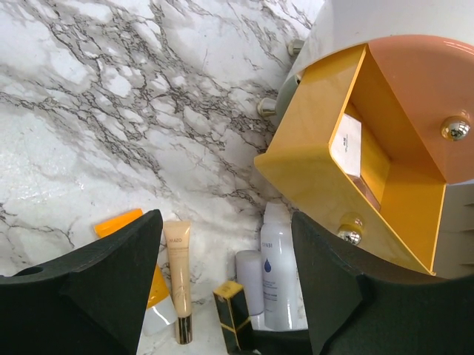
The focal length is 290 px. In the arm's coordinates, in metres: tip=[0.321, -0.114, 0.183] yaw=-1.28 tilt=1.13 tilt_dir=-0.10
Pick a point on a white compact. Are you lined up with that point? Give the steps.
White compact: at (347, 140)
Spot straight below the gripper: (122, 216)
Error right in the image ≈ 0.151 m
Error up in the image ≈ 0.070 m
Image right, in the arm's axes = (cos(yaw), sin(yaw)) = (cos(-1.28), sin(-1.28)) = (0.287, -0.958)
Image up, in the arm's axes = (-sin(yaw), cos(yaw)) = (0.958, 0.287)
Move = error right × image right + error up × image up = 0.151 × (0.287, -0.958) + 0.070 × (0.958, 0.287) = (0.110, -0.125) m
Target = tip + move = (0.321, -0.114) + (0.110, -0.125) = (0.431, -0.239) m
Length of the move = √(0.110² + (-0.125)²) = 0.167 m
Lined up (within 0.02 m)? 0.167 ≥ 0.02, so no
